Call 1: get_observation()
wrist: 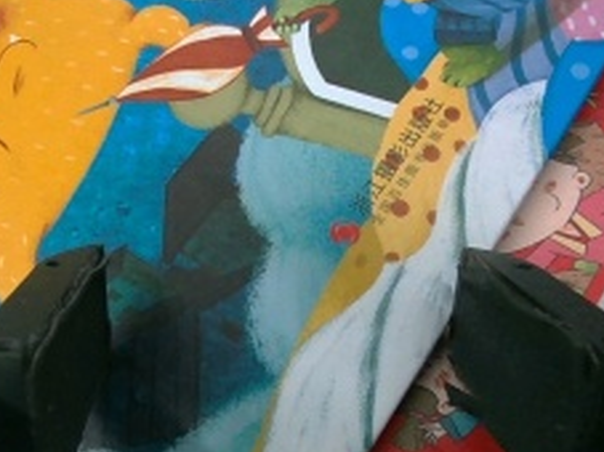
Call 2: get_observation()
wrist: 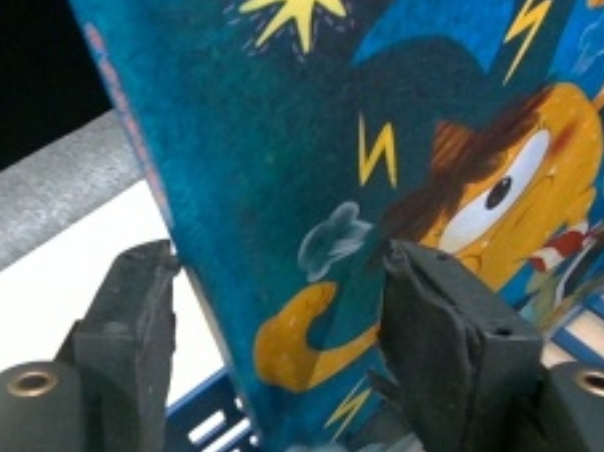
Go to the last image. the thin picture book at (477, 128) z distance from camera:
9.8 cm.
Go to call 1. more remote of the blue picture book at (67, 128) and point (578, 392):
The blue picture book at (67, 128).
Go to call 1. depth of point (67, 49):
13.5 cm.
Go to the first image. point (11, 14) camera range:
14.3 cm.
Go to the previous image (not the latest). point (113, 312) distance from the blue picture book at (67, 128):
4.7 cm.
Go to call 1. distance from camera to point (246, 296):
10.0 cm.
